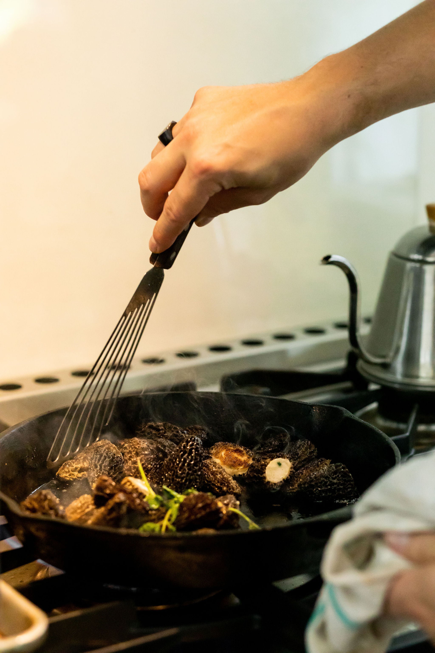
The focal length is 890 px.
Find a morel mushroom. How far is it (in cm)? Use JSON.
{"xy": [326, 482], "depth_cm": 61.6}
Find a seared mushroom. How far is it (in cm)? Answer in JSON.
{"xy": [93, 463], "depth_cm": 63.9}
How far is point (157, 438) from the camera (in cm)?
67.6
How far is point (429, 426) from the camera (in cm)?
81.1
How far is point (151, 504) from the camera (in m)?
0.575
